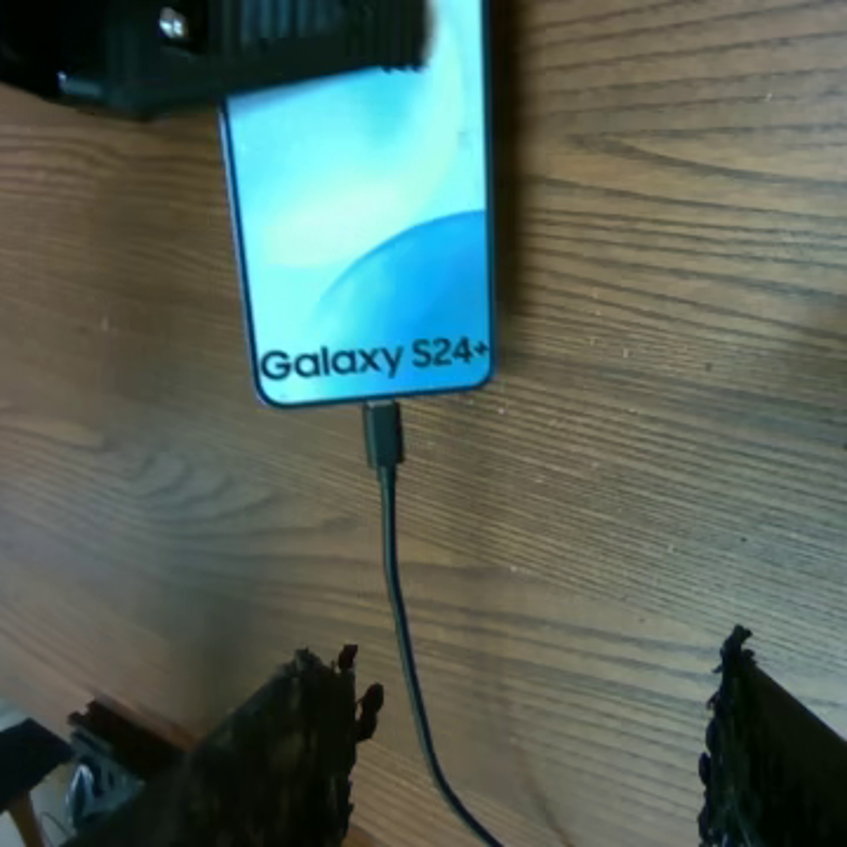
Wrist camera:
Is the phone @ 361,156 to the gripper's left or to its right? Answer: left
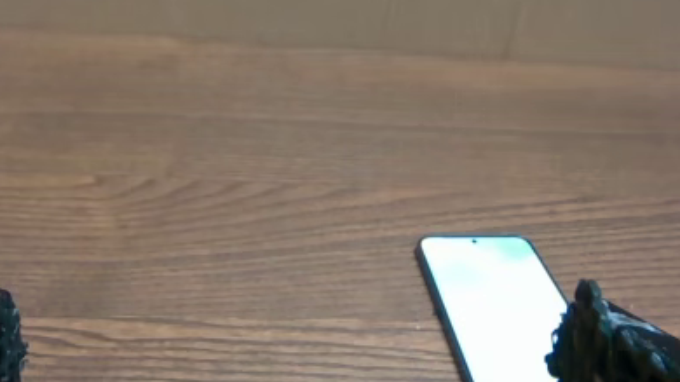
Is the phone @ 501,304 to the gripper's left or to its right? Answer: right
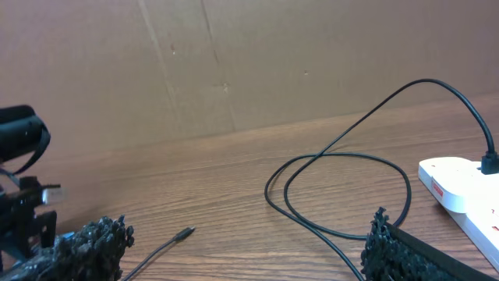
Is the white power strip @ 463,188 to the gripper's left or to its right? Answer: right
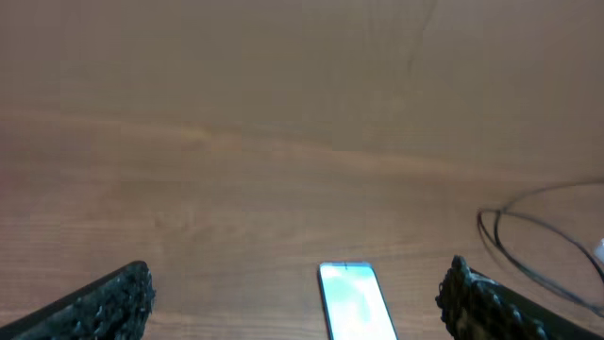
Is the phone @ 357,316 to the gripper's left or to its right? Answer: right
